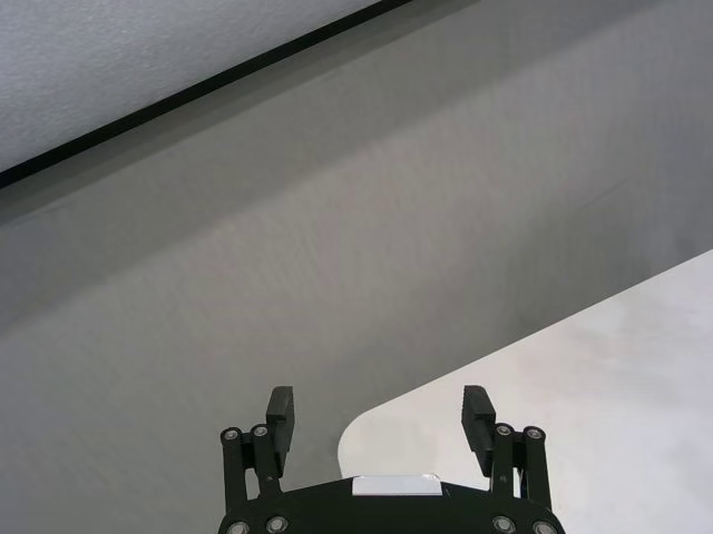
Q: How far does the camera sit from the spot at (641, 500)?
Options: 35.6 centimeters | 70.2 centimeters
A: 35.6 centimeters
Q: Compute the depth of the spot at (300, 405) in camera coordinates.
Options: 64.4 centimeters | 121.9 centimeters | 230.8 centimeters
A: 64.4 centimeters
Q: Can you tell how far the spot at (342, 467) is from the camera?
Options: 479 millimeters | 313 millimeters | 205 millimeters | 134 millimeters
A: 479 millimeters
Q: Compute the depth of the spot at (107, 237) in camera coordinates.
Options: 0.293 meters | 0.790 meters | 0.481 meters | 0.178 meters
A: 0.481 meters
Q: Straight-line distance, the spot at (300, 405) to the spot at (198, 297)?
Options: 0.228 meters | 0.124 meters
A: 0.228 meters
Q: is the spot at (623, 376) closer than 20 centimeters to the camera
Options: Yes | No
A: No
